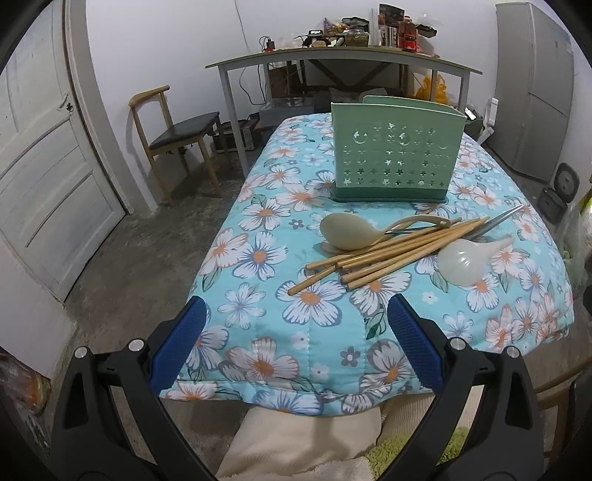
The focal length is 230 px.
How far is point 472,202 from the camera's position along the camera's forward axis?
28.9 cm

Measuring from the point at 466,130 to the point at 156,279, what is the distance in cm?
235.5

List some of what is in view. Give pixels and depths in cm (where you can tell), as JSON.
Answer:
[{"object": "beige ladle", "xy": [348, 233], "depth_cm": 23.0}, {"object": "metal utensil", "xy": [497, 219]}, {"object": "floral tablecloth", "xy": [266, 333], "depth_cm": 19.7}, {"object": "cluttered grey table", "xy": [344, 53], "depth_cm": 66.4}, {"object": "door", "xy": [41, 178]}, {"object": "white soup spoon", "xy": [466, 259], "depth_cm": 21.3}]

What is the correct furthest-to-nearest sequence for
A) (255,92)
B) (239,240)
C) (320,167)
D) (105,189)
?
(255,92)
(105,189)
(320,167)
(239,240)

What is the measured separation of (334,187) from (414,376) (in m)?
0.28

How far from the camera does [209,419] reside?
19.15 inches

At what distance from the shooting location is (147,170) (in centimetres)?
111.3

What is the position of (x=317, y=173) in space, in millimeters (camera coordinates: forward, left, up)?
(376, -33, 105)

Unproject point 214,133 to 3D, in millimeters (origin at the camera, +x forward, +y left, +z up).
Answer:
(1464, 609, 743)

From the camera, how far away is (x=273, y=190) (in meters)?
0.34

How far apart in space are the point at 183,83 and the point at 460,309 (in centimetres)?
178.6

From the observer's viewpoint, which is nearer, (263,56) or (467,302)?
(467,302)

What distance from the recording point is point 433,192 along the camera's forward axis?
29.6 cm

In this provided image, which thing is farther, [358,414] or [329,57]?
[329,57]

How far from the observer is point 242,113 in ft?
6.21

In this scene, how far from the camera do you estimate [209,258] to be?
0.877ft

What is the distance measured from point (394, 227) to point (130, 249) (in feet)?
4.19

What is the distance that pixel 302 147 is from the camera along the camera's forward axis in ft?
1.47
